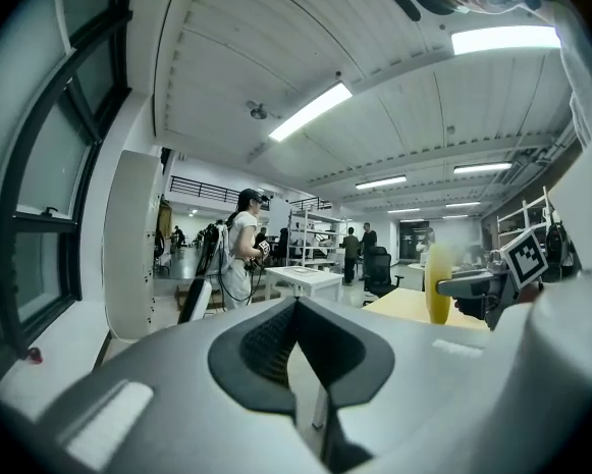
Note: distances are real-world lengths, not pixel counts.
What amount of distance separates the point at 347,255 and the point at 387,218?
7.278 ft

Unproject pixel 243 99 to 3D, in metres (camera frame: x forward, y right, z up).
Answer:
(1.441, -0.670, 1.724)

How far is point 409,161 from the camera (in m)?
2.31

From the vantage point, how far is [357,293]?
3394 millimetres

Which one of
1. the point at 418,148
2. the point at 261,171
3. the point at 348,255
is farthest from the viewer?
the point at 348,255

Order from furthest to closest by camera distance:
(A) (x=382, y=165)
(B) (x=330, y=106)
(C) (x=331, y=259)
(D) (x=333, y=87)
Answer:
(C) (x=331, y=259)
(A) (x=382, y=165)
(B) (x=330, y=106)
(D) (x=333, y=87)

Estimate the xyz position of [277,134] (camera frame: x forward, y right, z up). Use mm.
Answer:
(1711, -234, 1319)

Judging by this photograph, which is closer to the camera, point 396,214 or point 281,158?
point 281,158

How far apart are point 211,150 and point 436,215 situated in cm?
666.7

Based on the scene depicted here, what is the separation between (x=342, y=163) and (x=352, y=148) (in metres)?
0.59

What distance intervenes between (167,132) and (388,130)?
369.0 centimetres

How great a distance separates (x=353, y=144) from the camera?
7.601 ft

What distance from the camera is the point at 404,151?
7.364ft

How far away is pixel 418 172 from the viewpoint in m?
2.90

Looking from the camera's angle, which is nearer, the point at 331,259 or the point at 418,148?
the point at 418,148

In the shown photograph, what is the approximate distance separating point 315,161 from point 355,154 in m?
0.85

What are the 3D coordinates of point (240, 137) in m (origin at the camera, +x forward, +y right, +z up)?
(2.252, -0.957, 1.722)

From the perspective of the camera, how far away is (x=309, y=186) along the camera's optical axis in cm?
416.3

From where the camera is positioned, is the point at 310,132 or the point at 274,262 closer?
the point at 310,132

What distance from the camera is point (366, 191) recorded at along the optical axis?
14.534ft

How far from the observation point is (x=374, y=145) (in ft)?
7.37

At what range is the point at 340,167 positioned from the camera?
10.547 ft

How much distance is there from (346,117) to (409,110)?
860 millimetres
